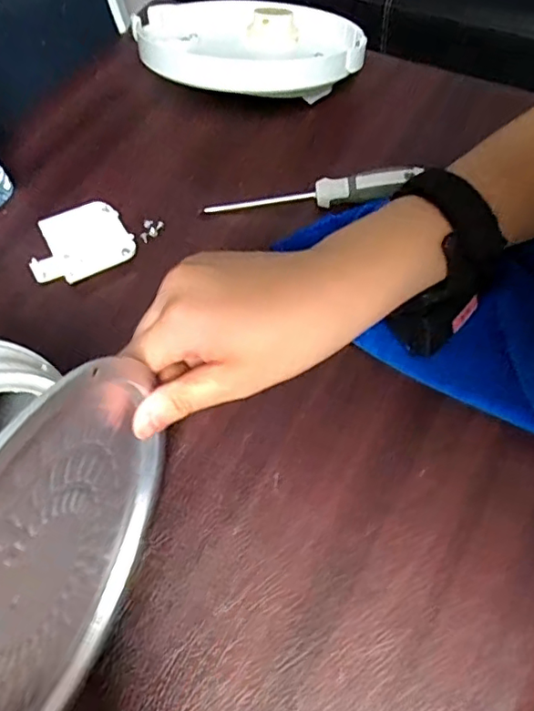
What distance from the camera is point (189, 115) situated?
576 mm

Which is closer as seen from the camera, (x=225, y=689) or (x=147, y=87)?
(x=225, y=689)

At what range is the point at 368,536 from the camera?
34.4 centimetres

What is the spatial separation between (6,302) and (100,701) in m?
0.288

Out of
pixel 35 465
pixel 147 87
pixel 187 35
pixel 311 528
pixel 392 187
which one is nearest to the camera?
pixel 35 465

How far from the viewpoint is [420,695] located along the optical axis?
0.997ft

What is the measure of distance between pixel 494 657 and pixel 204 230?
359 millimetres

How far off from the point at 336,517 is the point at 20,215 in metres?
0.389

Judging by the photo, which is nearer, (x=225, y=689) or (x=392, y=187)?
(x=225, y=689)

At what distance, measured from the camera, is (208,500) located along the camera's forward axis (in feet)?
1.205

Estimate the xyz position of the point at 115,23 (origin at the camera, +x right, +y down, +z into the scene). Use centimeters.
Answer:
(-16.9, -37.1, 62.4)

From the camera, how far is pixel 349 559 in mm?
339

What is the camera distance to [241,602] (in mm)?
335

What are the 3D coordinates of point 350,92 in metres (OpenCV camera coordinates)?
(0.080, -0.254, 0.538)

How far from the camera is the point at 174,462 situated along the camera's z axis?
38.3 centimetres

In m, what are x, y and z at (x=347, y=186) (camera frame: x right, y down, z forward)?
(0.065, -0.137, 0.455)

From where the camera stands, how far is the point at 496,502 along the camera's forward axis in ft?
1.109

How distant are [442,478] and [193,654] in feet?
0.573

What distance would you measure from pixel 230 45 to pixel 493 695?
22.39 inches

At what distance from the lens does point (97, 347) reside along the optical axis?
0.440 metres

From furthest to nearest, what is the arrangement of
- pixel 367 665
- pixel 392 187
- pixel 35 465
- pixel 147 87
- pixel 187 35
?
pixel 147 87
pixel 187 35
pixel 392 187
pixel 367 665
pixel 35 465

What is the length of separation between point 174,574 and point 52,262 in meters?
0.271
